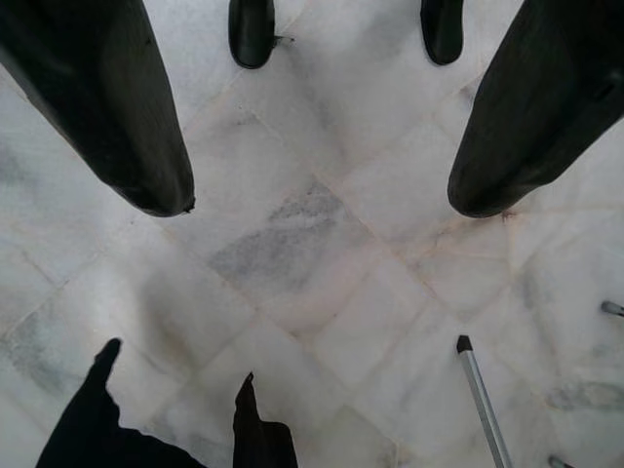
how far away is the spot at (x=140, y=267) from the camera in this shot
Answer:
It's 66.3 cm away.
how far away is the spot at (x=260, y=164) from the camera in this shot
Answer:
It's 66.3 cm away.
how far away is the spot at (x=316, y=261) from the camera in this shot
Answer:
It's 71.8 cm away.
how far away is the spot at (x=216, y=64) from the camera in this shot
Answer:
It's 61.5 cm away.
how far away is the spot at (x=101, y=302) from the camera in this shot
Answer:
It's 66.3 cm away.
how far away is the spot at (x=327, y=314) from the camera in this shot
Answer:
It's 74.4 cm away.
